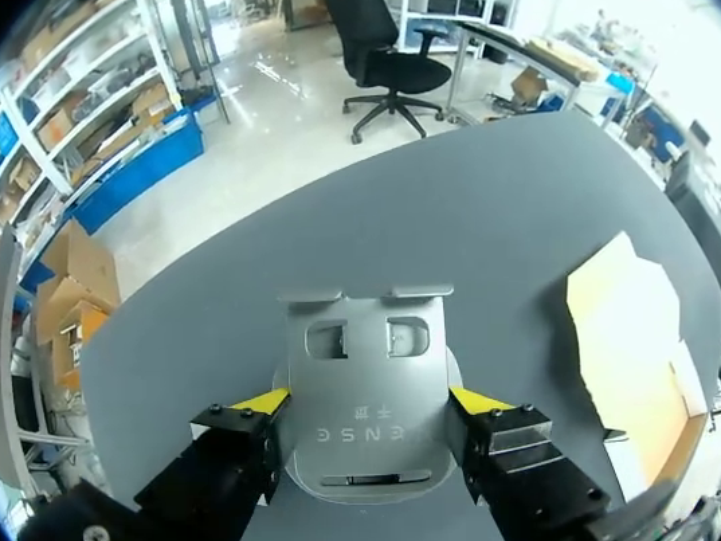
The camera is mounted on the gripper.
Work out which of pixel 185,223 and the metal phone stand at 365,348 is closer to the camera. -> The metal phone stand at 365,348.
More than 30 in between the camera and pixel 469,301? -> No.
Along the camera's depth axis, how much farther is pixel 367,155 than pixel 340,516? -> Approx. 52.1 in.
